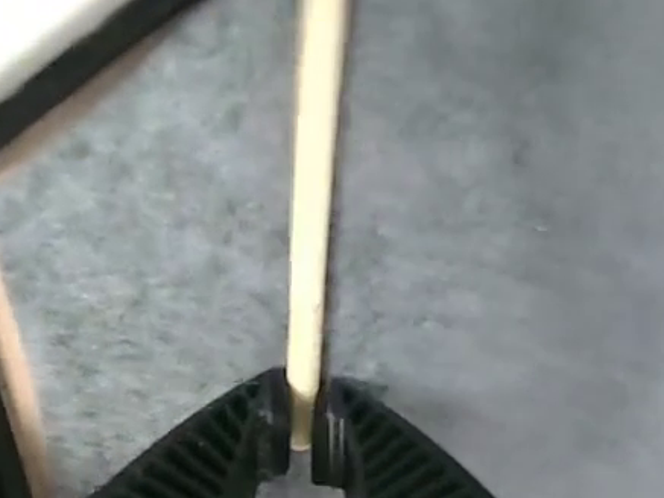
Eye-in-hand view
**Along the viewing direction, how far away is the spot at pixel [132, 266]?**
around 0.113 m

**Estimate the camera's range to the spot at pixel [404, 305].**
around 0.114 m

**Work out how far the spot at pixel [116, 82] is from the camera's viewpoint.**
around 0.103 m

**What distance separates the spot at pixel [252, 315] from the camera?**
around 0.115 m

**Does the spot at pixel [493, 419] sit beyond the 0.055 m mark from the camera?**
yep

